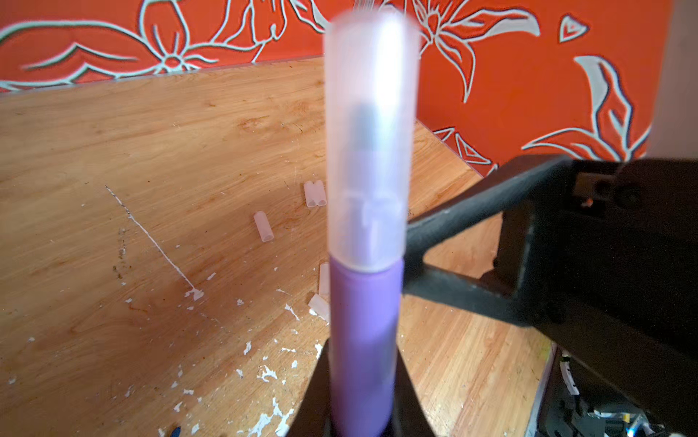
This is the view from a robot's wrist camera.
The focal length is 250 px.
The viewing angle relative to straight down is 38°.
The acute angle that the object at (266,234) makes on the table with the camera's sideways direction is 58°.
